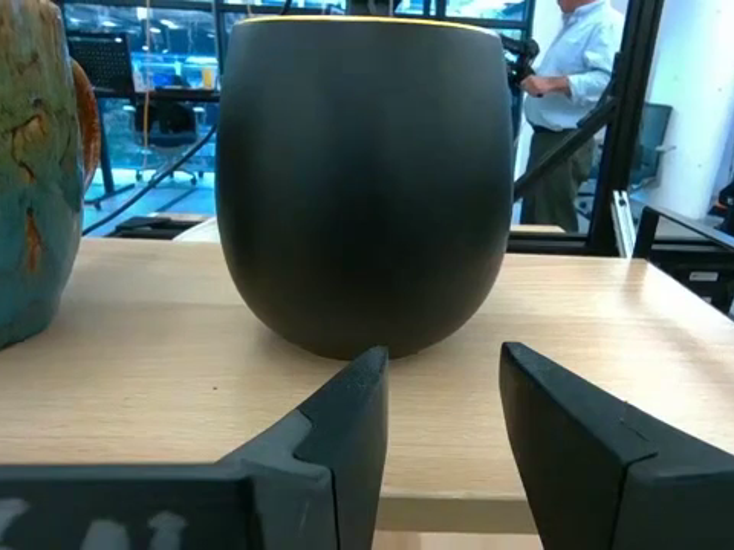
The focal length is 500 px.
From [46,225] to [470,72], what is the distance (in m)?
0.150

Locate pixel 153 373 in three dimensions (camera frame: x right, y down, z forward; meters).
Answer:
(-0.073, 0.034, 0.174)

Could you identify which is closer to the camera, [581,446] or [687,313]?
[581,446]

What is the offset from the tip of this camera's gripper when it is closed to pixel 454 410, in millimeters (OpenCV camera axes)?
(12, 24, 50)

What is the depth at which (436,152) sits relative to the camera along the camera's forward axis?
142 millimetres

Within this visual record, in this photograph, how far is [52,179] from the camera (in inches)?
6.89

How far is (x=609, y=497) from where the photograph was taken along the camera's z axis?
2.33 inches

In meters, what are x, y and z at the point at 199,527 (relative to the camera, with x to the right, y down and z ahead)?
(-0.012, 0.019, 0.037)

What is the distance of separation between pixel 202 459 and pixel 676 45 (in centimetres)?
485.4

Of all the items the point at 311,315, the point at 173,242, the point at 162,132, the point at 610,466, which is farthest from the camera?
the point at 162,132

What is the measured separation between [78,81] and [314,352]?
0.165 m

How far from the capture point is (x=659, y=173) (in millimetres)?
4137

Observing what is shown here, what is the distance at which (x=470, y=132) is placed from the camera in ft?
0.476

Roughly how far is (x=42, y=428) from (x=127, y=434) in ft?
0.081

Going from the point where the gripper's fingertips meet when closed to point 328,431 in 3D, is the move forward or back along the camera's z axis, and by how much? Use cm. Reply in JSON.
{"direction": "back", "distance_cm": 4.2}

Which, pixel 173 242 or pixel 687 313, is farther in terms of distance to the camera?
pixel 173 242

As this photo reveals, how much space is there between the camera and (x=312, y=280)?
0.156 meters

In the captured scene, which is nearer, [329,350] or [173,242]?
[329,350]

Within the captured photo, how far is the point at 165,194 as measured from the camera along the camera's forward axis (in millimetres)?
3597

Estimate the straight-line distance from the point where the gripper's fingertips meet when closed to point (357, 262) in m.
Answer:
0.052

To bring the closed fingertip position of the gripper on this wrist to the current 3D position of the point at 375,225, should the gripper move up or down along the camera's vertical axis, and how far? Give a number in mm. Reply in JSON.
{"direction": "up", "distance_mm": 35}

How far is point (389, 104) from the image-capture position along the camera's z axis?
13.6 cm

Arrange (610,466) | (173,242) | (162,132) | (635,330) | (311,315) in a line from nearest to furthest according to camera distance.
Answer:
(610,466)
(311,315)
(635,330)
(173,242)
(162,132)

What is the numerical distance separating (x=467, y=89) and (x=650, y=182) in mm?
4824

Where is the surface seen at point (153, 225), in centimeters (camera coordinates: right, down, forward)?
(-33.8, -7.9, 80.9)

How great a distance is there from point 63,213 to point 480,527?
174mm

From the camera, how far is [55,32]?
0.174 metres
